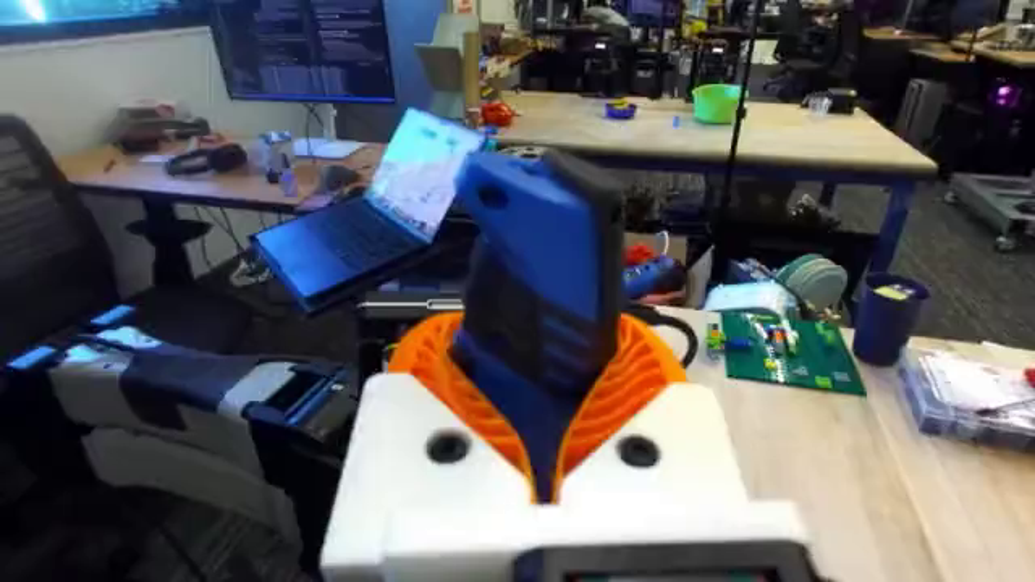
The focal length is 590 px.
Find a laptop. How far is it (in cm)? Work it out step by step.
Position in the image: (332, 251)
Edge pixels: (286, 286), (476, 132)
Size in pixels = sqrt((476 - 286)^2 + (286 - 132)^2) = 245 px
Real size ≈ 43.5 cm
Distance from the camera = focal length * real size / size in pixels = 590 * 43.5 / 245 = 104.8 cm
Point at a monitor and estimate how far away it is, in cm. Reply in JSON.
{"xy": [299, 47], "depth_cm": 188.7}
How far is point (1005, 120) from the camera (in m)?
4.575
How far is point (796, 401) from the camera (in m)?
0.707
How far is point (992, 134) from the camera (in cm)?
463.4
